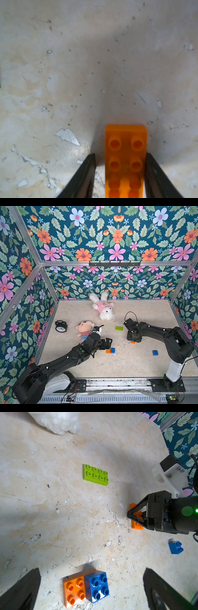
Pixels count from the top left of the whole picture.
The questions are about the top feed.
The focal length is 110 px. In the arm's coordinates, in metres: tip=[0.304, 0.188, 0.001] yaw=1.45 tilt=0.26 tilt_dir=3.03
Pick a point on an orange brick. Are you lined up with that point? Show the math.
Orange brick: at (125, 145)
Where the gripper would land: (115, 160)
Offset right in the image ~ 0.006 m
Offset up in the image ~ 0.023 m
Image right, in the arm's axes = (cos(yaw), sin(yaw)) = (cos(1.45), sin(1.45)) = (0.121, 0.993)
Image up, in the arm's axes = (-sin(yaw), cos(yaw)) = (-0.993, 0.121)
Move = offset right * image right + offset up * image up = 0.006 * (0.121, 0.993) + 0.023 * (-0.993, 0.121) = (-0.022, 0.009) m
Goal = tip + move = (0.304, 0.188) + (-0.022, 0.009) = (0.282, 0.197) m
Distance to move = sqrt((-0.022)**2 + 0.009**2) = 0.024 m
Lined up (within 0.02 m)? 0.024 >= 0.02, so no
